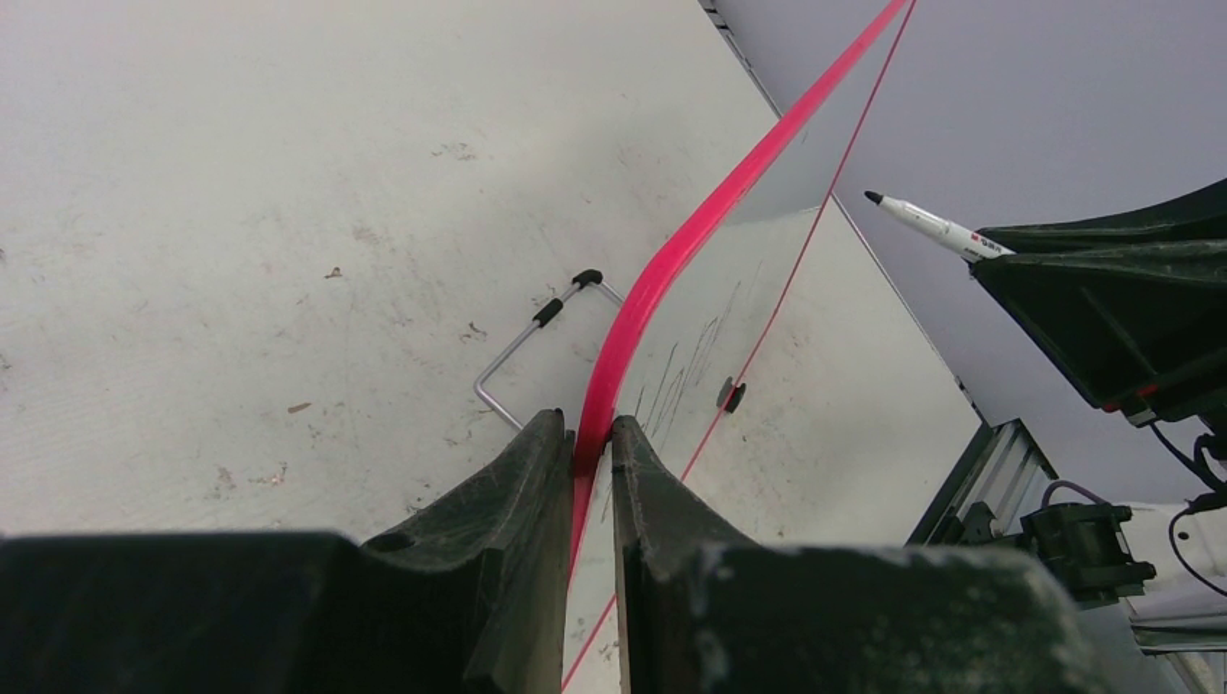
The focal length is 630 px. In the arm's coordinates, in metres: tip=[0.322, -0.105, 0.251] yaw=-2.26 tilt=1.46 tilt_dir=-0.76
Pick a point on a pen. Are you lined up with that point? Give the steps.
Pen: pixel (926, 223)
Going straight down, the gripper lands at: (345, 590)
Offset right in the image ≈ 0.137 m
Offset up in the image ≈ 0.113 m
Image right, in the arm's axes = (cos(yaw), sin(yaw)) = (cos(-2.26), sin(-2.26)) = (-0.636, -0.772)
Image up, in the arm's axes = (-sin(yaw), cos(yaw)) = (0.772, -0.636)
Move = offset right · image right + offset up · image up = 0.137 · (-0.636, -0.772) + 0.113 · (0.772, -0.636) = (0.000, -0.178) m
Target = tip + move = (0.322, -0.105) + (0.000, -0.178) = (0.322, -0.283) m
Distance to move = √(0.000² + (-0.178)²) = 0.178 m
Lined up (within 0.02 m)? 0.178 ≥ 0.02, so no
